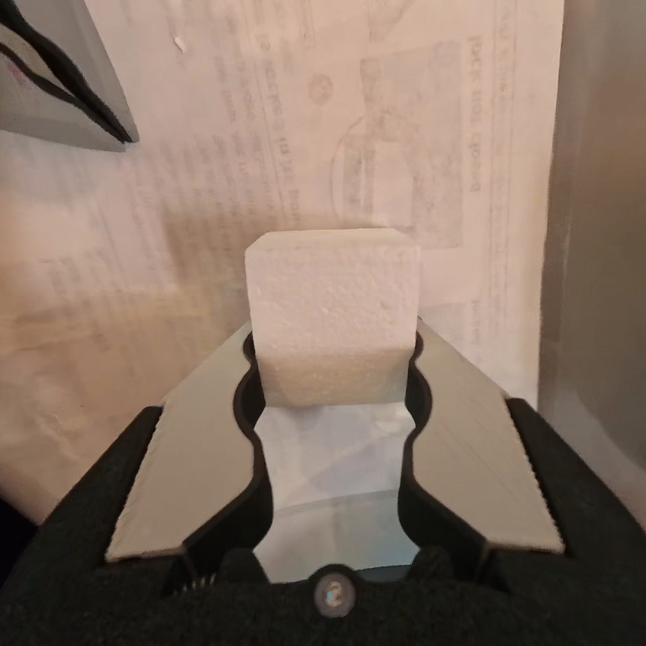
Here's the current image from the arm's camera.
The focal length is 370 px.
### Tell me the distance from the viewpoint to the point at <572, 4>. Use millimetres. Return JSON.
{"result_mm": 124}

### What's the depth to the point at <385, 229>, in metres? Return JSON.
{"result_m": 0.143}

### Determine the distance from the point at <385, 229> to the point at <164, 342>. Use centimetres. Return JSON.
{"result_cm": 10.2}

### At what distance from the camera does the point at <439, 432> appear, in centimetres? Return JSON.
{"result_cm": 8.1}

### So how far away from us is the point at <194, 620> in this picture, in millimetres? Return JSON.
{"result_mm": 46}

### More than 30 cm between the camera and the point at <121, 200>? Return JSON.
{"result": false}

